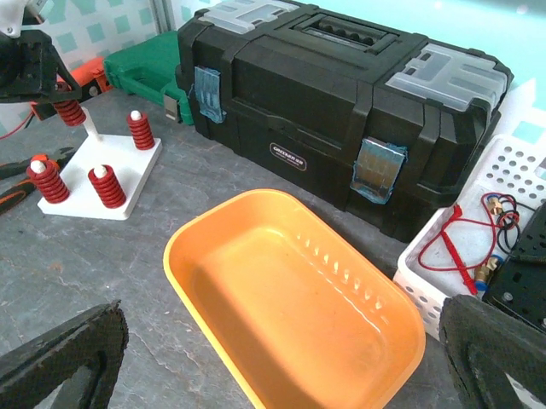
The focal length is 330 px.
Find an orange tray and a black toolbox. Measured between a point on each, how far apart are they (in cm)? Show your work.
Orange tray: at (311, 330), depth ≈ 34.2 cm
Black toolbox: at (376, 117), depth ≈ 32.8 cm
Gap in the image plane ≈ 22.6 cm
Depth gap = 34.2 − 32.8 = 1.4 cm
Total distance = √(gap in the image plane² + depth gap²) = √(22.6² + 1.4²) = 22.6 cm
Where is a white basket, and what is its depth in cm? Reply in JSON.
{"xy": [508, 162], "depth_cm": 45.0}
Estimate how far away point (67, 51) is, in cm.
61.9
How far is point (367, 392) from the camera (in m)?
0.301
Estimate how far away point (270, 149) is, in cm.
45.9
